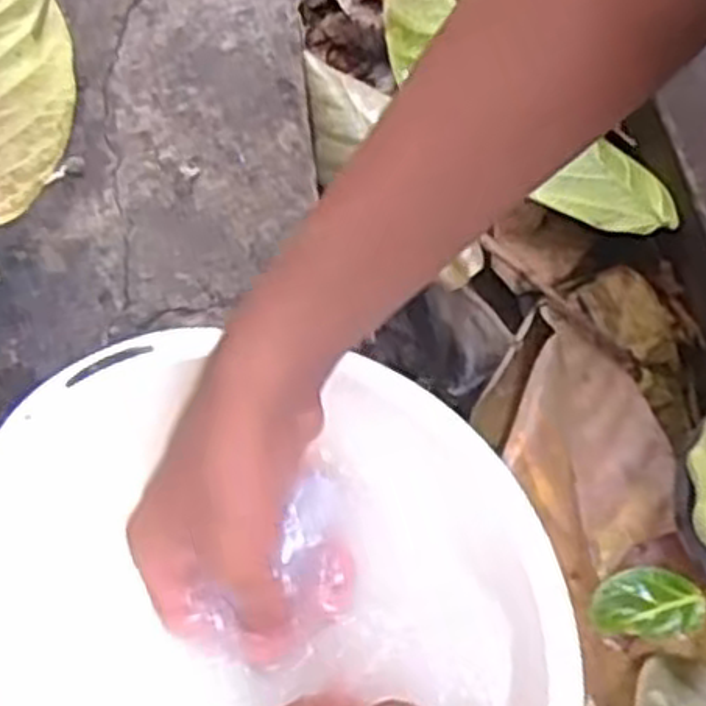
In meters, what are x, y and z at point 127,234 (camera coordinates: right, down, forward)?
(-0.127, -0.066, 0.559)

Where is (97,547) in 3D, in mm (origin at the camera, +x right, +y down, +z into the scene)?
(-105, 80, 418)

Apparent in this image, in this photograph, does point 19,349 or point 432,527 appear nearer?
point 432,527

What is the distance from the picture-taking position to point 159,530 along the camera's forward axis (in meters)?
0.42

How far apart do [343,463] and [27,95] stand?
31.1 centimetres

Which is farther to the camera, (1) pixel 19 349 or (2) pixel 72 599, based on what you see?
(1) pixel 19 349

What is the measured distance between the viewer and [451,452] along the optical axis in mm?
425

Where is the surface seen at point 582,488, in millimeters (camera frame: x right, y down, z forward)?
(118, 70, 563)

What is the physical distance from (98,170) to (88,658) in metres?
0.29

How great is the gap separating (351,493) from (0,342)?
0.21 metres

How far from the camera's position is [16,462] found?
1.345 feet

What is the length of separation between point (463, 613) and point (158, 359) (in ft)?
0.53

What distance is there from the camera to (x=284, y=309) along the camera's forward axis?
0.35 metres

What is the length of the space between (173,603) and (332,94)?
13.42 inches

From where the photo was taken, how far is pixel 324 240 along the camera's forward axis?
13.58 inches

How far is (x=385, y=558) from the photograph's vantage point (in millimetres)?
440

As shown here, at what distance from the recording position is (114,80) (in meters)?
0.61

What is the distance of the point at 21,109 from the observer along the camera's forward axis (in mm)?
580

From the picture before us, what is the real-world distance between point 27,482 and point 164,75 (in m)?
0.30

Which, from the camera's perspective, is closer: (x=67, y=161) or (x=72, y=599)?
(x=72, y=599)

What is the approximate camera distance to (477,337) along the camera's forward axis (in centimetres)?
58.1
